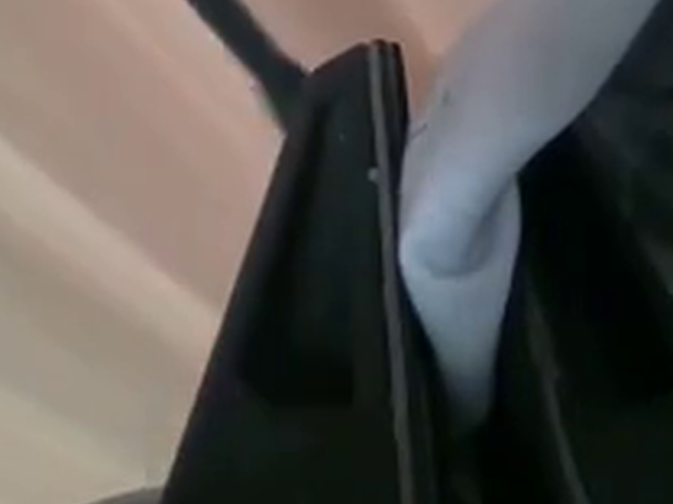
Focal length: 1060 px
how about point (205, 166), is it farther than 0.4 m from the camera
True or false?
True
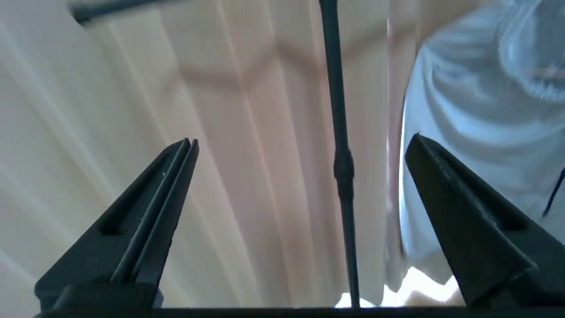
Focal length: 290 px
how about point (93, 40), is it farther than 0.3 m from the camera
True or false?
True
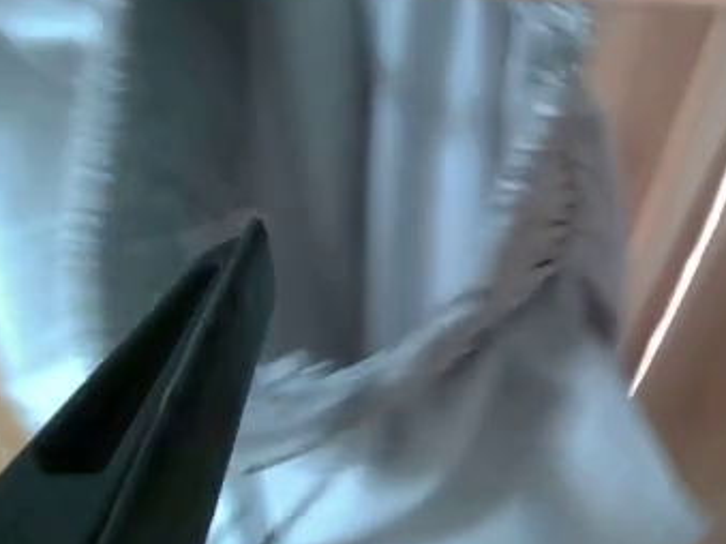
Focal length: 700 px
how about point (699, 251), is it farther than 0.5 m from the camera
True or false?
True
